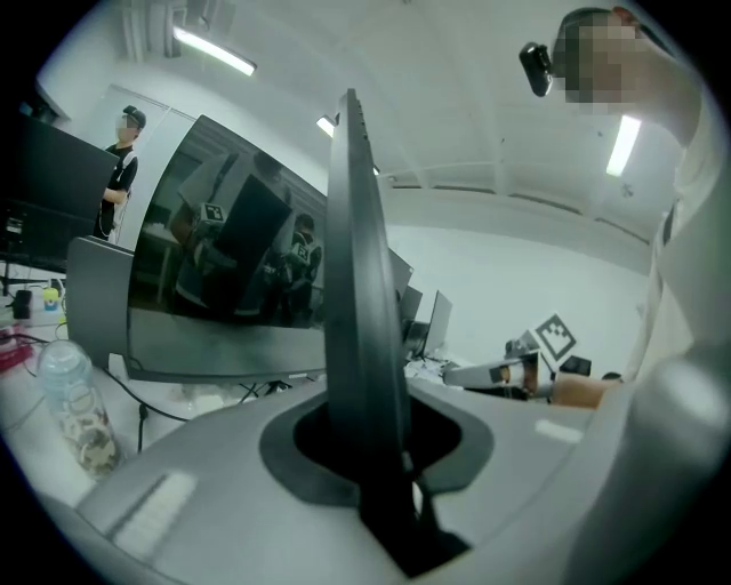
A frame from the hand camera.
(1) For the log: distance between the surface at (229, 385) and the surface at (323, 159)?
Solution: ~342 cm
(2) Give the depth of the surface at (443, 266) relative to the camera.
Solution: ~259 cm
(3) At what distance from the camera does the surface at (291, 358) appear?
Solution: ~32 cm
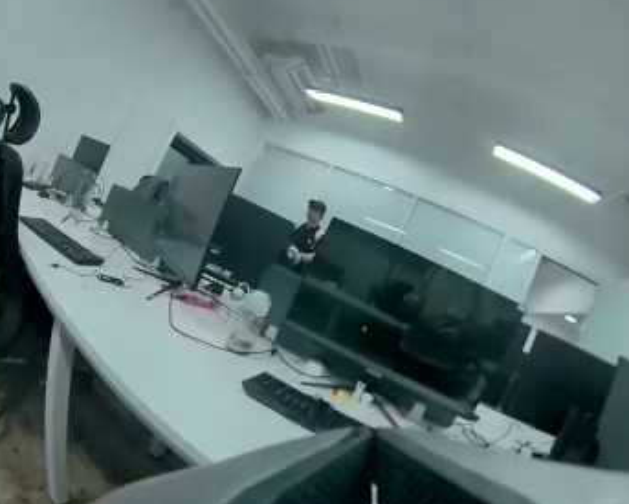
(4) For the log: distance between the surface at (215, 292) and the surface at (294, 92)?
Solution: ~353 cm
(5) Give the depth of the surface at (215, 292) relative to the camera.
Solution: ~119 cm
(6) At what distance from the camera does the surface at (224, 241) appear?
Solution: ~141 cm
